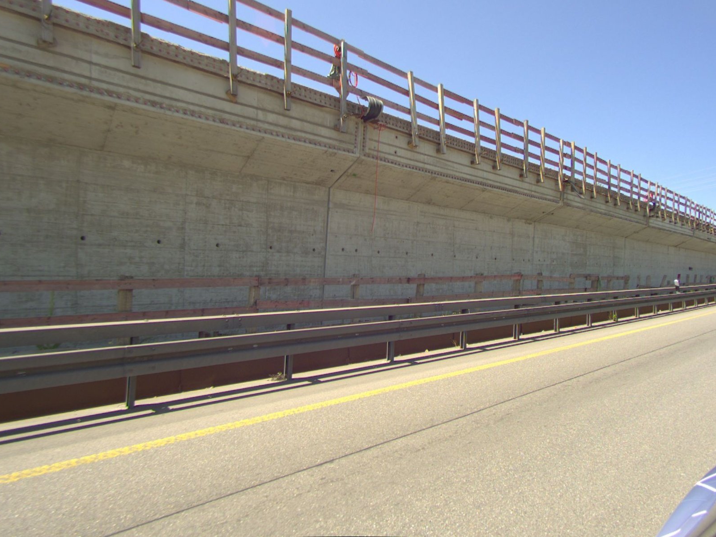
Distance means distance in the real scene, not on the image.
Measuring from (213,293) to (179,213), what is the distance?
5.38 feet

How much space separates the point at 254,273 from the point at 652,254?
86.2 ft

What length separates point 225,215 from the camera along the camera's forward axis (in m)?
8.96

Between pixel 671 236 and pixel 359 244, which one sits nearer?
pixel 359 244

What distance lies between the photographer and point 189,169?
333 inches

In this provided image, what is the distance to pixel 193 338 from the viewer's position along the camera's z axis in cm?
713

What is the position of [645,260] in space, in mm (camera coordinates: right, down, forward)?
(16619, -435, 25811)

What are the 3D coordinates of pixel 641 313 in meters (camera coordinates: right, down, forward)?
(9.67, 1.47, 15.25)

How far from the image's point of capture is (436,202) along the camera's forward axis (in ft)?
43.5

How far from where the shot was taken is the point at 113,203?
764 centimetres

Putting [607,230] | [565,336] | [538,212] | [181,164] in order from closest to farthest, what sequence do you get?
1. [181,164]
2. [565,336]
3. [538,212]
4. [607,230]

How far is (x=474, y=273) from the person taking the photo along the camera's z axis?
574 inches

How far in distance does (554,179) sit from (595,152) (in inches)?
139

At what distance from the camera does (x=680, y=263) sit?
101ft

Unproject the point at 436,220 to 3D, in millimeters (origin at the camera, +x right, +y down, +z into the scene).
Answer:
(2334, -1377, 13278)

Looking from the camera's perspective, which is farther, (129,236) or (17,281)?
(129,236)

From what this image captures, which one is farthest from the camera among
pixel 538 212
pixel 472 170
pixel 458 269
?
pixel 538 212

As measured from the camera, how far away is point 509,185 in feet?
46.1

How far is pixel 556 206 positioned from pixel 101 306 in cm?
1515

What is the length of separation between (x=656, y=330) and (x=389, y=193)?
7.55 meters

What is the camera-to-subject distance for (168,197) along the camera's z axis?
324 inches

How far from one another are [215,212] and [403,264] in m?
5.54
